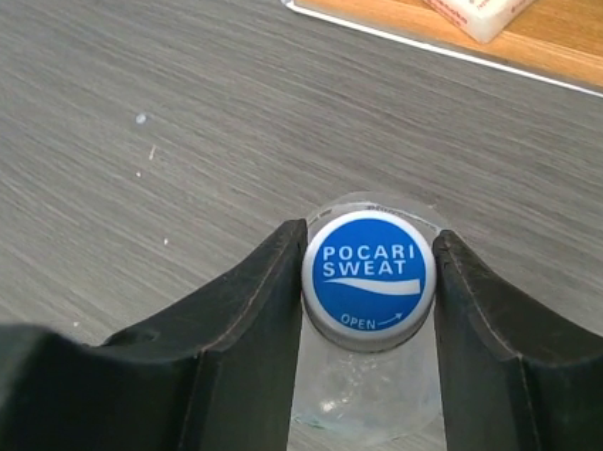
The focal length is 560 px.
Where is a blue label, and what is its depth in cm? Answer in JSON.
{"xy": [368, 265], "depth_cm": 12.1}
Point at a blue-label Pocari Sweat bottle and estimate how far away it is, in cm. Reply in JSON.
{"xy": [368, 372], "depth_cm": 15.1}
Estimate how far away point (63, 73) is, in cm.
42.0
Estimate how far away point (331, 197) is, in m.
0.345
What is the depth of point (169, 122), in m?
0.387
